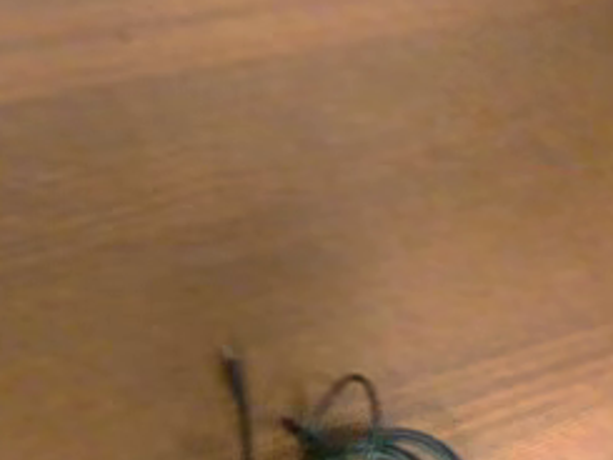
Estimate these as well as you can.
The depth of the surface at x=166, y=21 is 53.6 centimetres.
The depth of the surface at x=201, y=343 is 43.2 centimetres.
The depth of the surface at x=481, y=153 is 55.8 centimetres.
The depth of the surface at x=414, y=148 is 54.3 centimetres.
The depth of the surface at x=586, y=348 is 50.3 centimetres.
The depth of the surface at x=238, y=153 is 50.1 centimetres.
